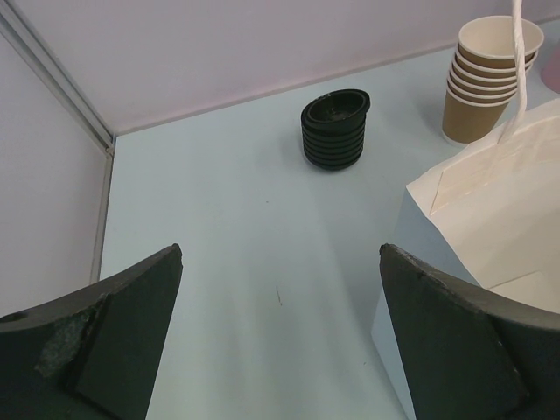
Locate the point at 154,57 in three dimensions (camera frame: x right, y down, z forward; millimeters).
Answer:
(-218, -263, 574)

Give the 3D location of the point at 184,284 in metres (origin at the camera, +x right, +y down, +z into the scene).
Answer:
(-0.131, 0.095, 0.452)

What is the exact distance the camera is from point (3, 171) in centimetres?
41.4

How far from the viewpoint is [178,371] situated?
392mm

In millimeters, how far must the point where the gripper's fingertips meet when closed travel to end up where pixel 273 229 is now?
328

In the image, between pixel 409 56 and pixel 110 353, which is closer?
pixel 110 353

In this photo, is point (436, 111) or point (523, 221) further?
point (436, 111)

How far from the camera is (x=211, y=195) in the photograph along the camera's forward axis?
529mm

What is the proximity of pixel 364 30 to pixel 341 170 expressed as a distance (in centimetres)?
28.6

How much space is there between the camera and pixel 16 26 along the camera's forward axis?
19.06 inches

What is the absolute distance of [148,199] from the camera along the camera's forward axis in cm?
54.6

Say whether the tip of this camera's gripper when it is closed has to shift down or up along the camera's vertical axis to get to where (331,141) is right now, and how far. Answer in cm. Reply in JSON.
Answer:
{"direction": "up", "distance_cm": 11.4}

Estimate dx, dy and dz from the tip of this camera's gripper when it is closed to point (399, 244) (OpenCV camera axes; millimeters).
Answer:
(67, 0, 42)

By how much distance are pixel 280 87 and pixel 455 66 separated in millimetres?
332

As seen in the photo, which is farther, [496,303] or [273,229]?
[273,229]

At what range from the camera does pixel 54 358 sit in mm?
68

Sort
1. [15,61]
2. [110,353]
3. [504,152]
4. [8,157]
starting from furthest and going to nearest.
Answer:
[15,61] → [8,157] → [504,152] → [110,353]

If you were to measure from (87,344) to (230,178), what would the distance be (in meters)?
0.473

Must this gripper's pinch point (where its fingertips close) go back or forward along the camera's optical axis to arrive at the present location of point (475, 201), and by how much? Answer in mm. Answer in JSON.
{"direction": "forward", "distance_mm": 85}

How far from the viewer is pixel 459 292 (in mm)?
91

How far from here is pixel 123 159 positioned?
1.997 feet

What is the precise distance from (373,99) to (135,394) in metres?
0.588

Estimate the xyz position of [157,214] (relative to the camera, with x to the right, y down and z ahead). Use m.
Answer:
(-0.192, 0.003, 0.524)

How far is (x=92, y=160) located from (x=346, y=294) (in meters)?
0.507

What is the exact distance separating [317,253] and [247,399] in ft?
0.617

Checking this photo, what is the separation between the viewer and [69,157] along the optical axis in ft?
1.808

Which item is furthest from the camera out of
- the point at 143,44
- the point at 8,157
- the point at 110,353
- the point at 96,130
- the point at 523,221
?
the point at 96,130
